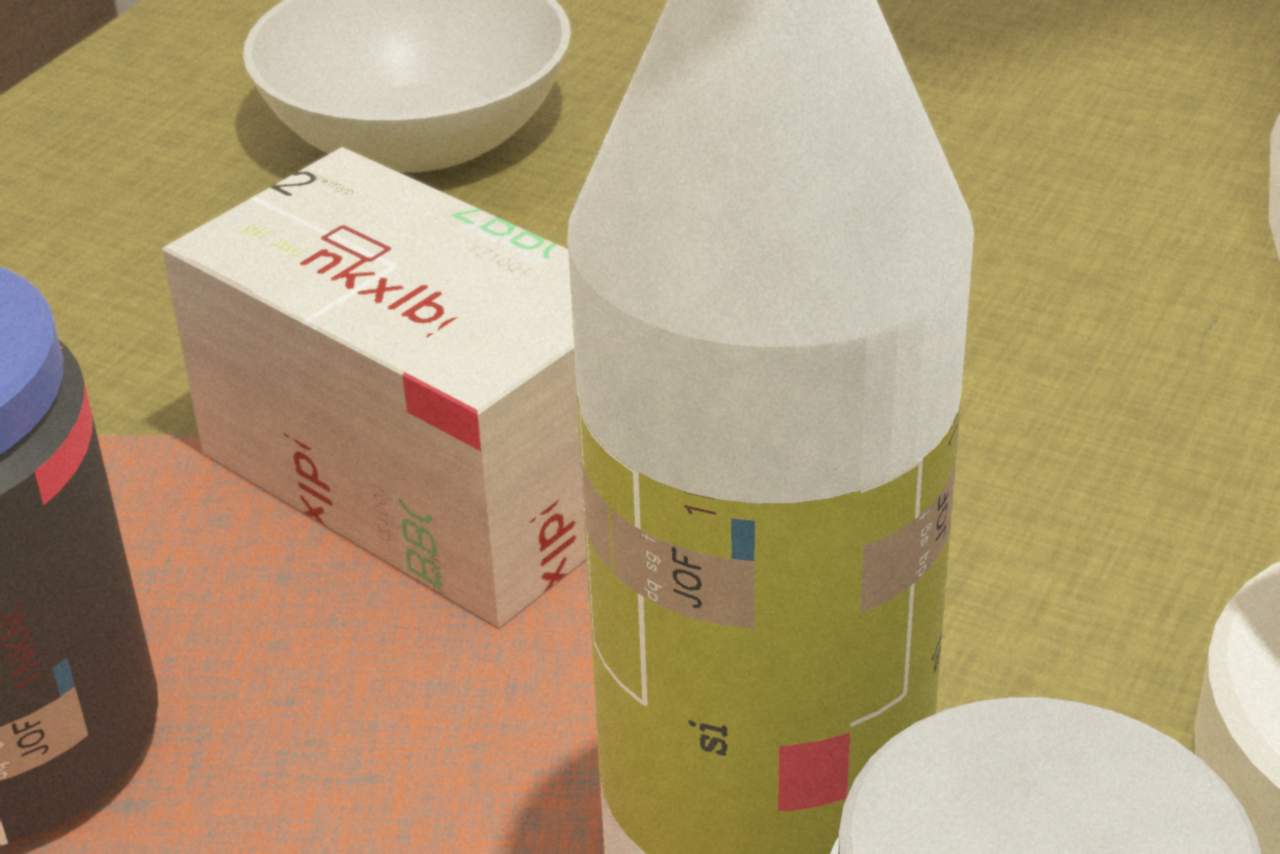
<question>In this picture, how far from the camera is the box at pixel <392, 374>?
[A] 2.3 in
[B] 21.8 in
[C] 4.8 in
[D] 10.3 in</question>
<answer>[B]</answer>
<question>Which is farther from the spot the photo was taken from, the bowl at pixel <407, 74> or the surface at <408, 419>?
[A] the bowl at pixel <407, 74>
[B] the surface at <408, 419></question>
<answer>[A]</answer>
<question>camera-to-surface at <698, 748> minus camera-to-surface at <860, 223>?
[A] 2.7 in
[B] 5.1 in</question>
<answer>[A]</answer>
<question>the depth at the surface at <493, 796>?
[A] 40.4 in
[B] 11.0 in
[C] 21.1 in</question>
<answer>[C]</answer>
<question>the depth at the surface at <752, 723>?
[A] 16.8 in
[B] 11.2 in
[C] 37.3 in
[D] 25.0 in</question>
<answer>[A]</answer>
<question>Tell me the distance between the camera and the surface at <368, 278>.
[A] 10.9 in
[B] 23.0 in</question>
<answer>[B]</answer>
